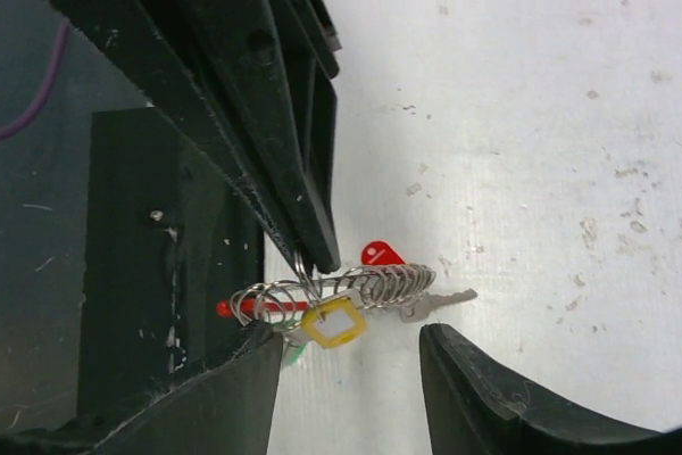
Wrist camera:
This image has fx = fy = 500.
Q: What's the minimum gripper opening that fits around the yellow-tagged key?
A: About 2.1 cm.
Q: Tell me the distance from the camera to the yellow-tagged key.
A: About 19.2 cm.
